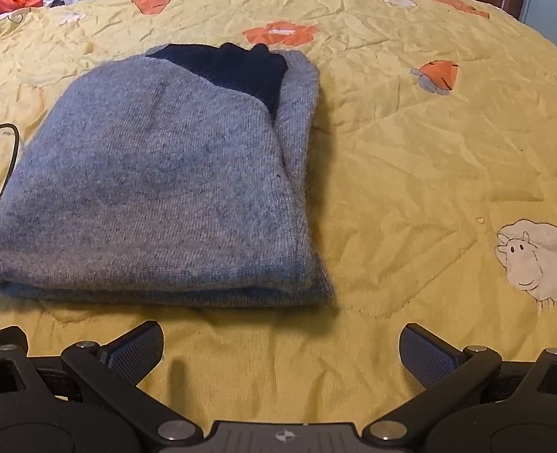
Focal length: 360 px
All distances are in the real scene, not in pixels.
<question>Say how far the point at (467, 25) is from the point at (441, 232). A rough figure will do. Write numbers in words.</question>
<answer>four hundred eighty-two millimetres</answer>
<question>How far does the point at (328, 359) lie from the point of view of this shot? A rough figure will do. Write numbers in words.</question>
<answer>one hundred fifty-five millimetres</answer>
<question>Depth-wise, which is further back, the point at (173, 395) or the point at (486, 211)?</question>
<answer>the point at (486, 211)</answer>
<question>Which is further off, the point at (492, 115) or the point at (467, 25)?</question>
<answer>the point at (467, 25)</answer>
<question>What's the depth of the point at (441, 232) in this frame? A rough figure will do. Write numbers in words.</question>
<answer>two hundred millimetres</answer>
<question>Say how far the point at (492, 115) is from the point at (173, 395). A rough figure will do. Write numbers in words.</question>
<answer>three hundred thirty-nine millimetres</answer>
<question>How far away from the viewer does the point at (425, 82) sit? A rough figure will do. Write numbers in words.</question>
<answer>three hundred twelve millimetres</answer>
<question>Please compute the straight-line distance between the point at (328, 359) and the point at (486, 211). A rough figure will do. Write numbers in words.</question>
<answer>one hundred forty-four millimetres</answer>
